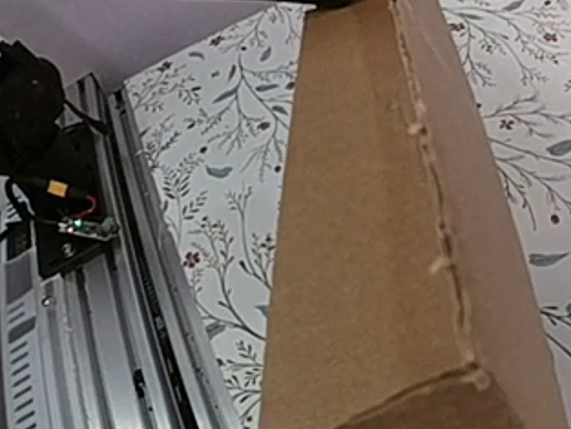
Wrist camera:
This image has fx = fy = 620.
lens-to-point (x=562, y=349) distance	32.0 centimeters
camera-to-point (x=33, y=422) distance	40.4 centimeters
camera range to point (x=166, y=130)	58.6 centimeters
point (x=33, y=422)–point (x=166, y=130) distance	29.7 centimeters
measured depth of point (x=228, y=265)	44.5 centimeters
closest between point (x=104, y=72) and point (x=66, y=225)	point (x=66, y=225)
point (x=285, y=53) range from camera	61.2 centimeters
